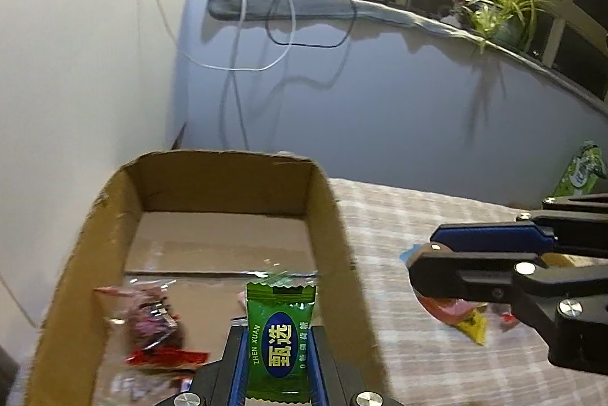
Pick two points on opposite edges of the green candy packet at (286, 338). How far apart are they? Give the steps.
Actual size ≈ 2.1 cm
Edges: (249, 338), (308, 338)
Size in the image = 308 − 249 = 59 px
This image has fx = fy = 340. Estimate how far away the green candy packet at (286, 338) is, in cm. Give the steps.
Depth = focal length × actual size / size in the image = 340 × 2.1 / 59 = 12.1 cm
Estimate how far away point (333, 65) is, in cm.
65.0
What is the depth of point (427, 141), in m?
0.766
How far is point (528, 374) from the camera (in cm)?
22.0
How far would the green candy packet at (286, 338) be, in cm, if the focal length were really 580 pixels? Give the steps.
Depth = focal length × actual size / size in the image = 580 × 2.1 / 59 = 20.6 cm
